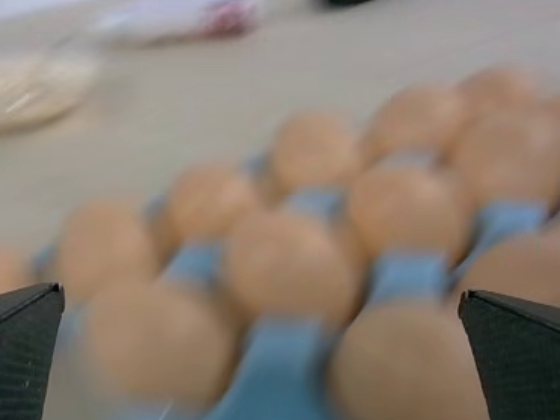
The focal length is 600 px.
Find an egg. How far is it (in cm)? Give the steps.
Pixel: (106, 243)
Opposite edges: (55, 261), (151, 230)
Span in pixels = sqrt((151 - 55)^2 + (261 - 230)^2) = 101 px
True span: about 3.4 cm
Depth = focal length * true span / span in pixels = 600 * 3.4 / 101 = 20.2 cm
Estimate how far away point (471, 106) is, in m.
0.24
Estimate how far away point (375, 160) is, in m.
0.23
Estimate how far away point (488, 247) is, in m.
0.17
